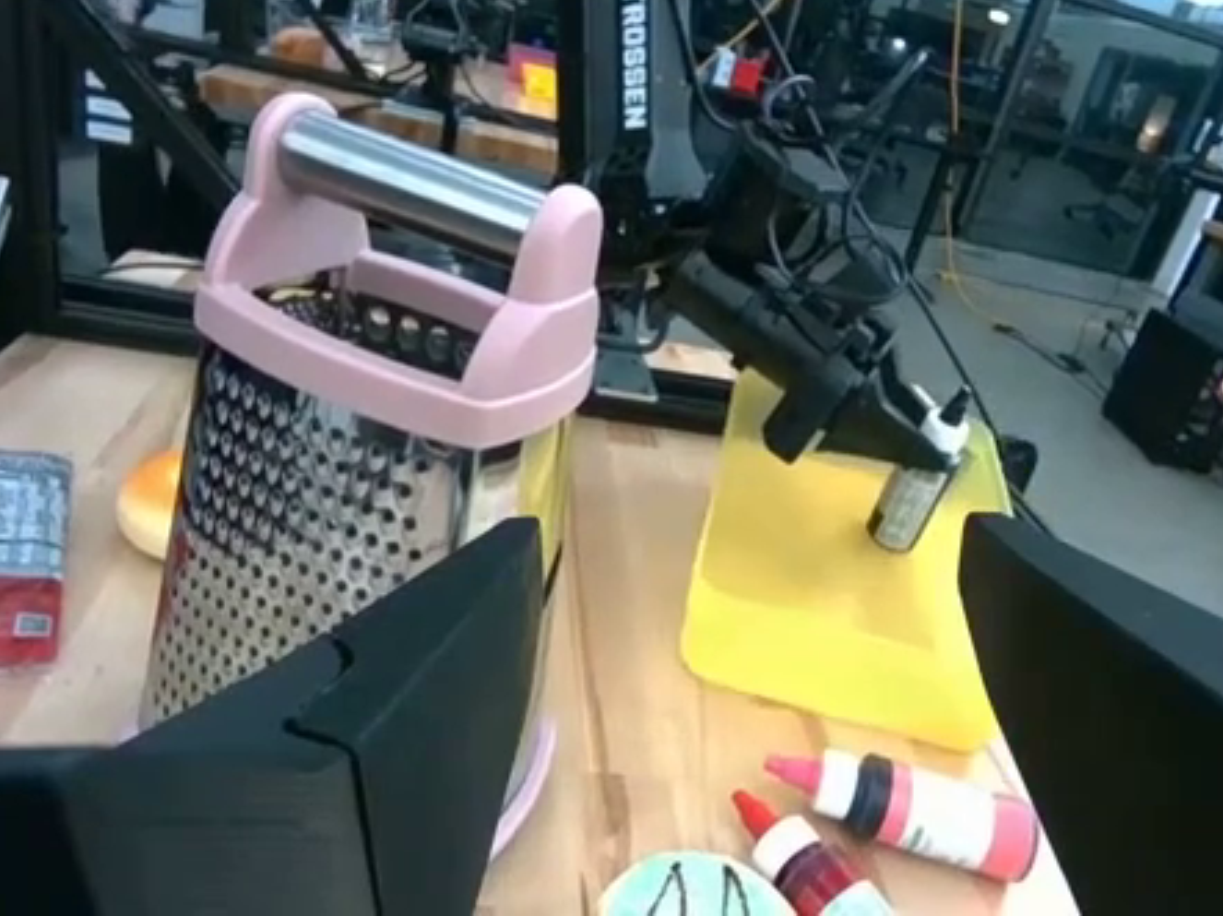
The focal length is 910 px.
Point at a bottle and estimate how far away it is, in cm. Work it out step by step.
Position in the image: (928, 814)
Endpoints: (767, 762), (1035, 848)
Apparent span = sqrt((1035 - 767)^2 + (848 - 762)^2) = 281 px
Physical span: about 12.0 cm
Distance = focal length * physical span / apparent span = 910 * 12.0 / 281 = 38.9 cm
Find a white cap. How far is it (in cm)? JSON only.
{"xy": [792, 834], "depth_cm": 35.9}
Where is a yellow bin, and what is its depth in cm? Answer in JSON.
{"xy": [806, 640], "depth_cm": 43.5}
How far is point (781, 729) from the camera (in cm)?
45.4
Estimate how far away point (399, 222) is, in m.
0.273
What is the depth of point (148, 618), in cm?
41.4
